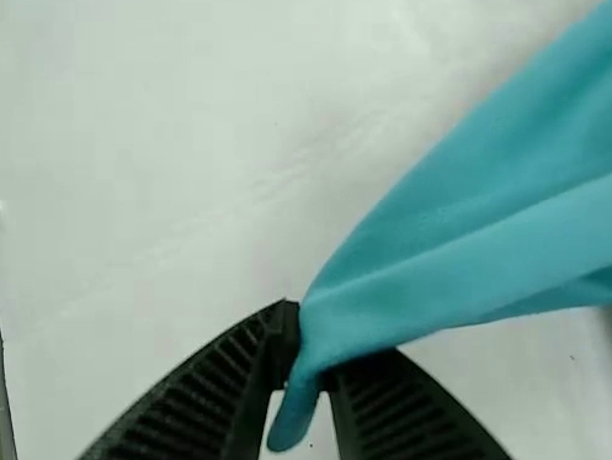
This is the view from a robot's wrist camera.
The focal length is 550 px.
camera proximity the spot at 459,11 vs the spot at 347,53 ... spot at 459,11
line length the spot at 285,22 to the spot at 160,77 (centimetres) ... 9.0
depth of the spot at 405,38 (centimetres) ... 20.0
